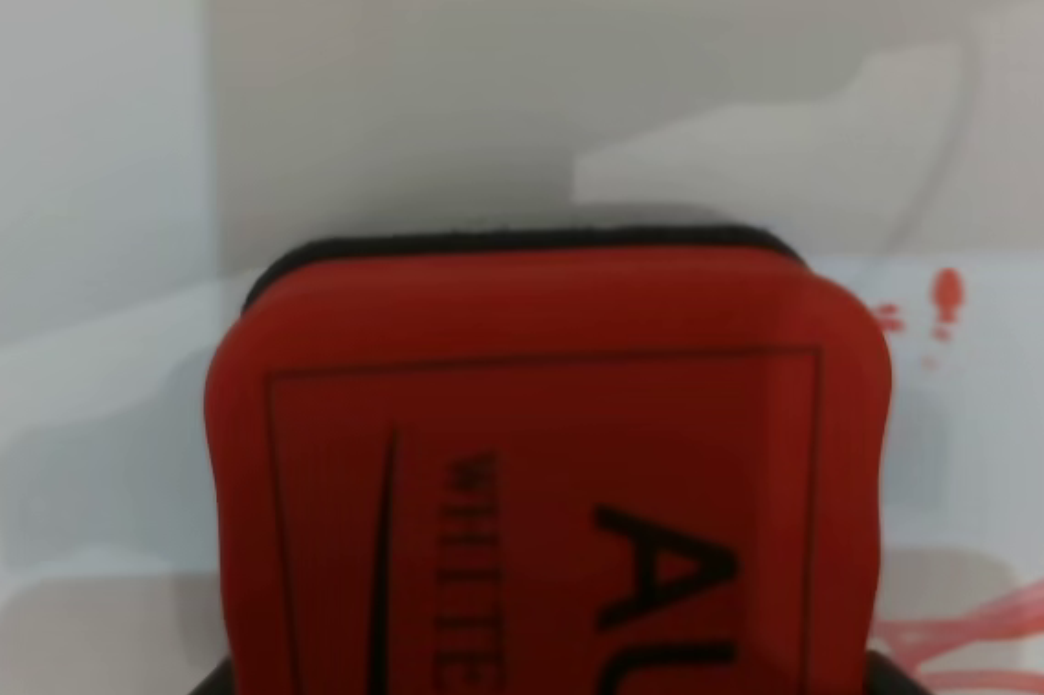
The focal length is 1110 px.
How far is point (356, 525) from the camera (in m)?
0.085
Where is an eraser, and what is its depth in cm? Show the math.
Location: (547, 580)
Endpoints: (221, 549), (879, 549)
Apparent span = 879 - 221 = 658 px
Actual span: about 5.1 cm
Depth = focal length * actual span / apparent span = 1110 * 5.1 / 658 = 8.6 cm
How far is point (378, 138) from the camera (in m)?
0.100
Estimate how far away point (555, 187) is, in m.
0.102
